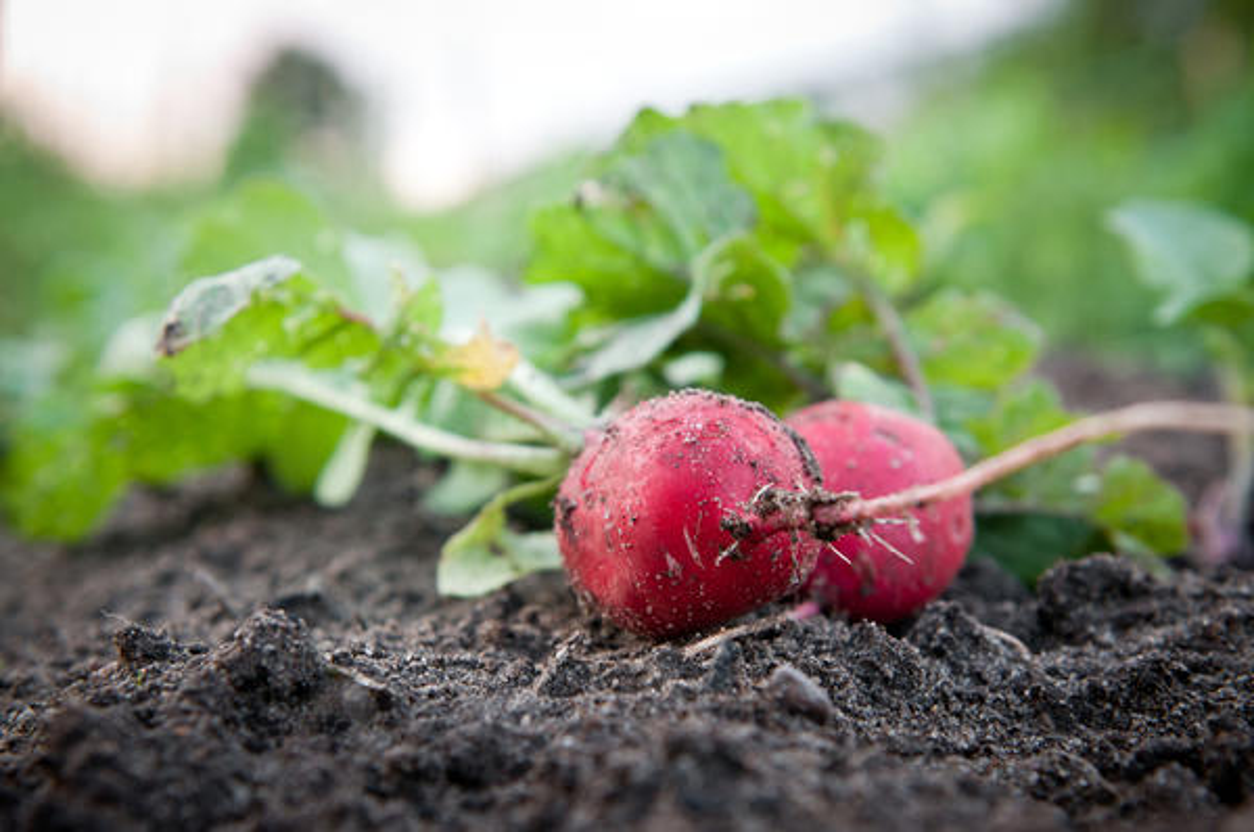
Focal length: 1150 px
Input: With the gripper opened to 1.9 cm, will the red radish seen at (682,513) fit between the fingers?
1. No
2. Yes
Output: 1
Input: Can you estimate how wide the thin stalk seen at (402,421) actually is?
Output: 0.4 cm
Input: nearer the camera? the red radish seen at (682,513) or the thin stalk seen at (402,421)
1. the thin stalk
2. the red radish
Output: 2
